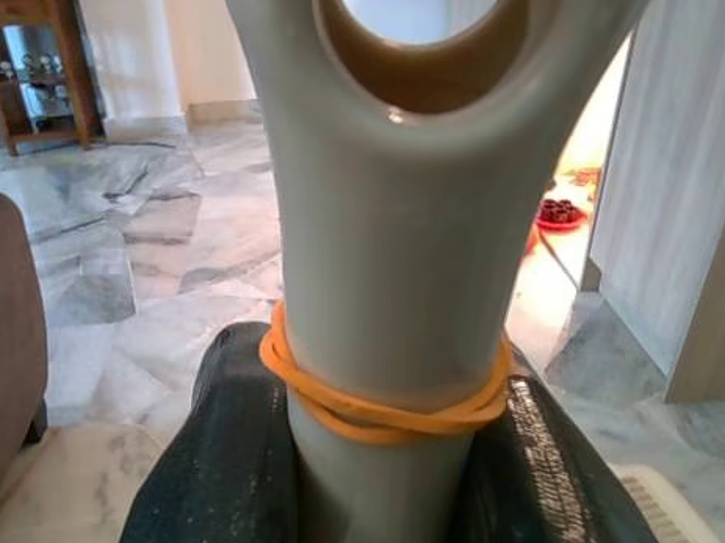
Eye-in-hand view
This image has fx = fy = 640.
- Estimate the distance from the camera to the spot at [365, 437]. Report lengths in cm.
= 6
- How far back from the lens is the spot at [83, 443], in cm?
= 112
- Tell me: the spot at [622, 248] or the spot at [700, 356], which is nearer the camera?
= spot at [700, 356]
- Estimate the distance that separates the spot at [622, 248] and the spot at [365, 437]. Report lengths in cm.
= 138
